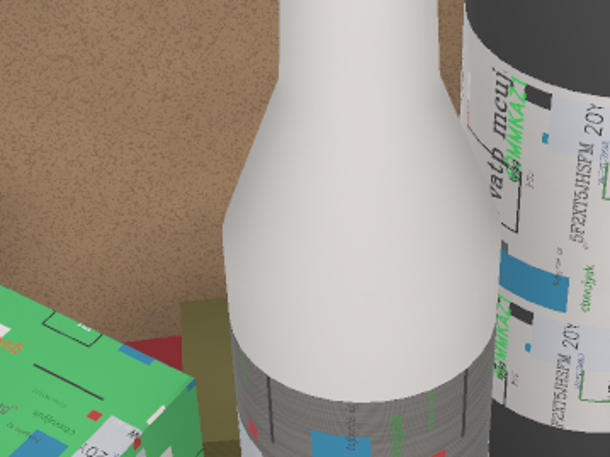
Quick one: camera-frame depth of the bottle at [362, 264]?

That's 319 millimeters.

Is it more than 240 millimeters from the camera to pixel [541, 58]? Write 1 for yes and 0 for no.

1

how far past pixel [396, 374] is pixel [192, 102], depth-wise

124 millimeters farther.

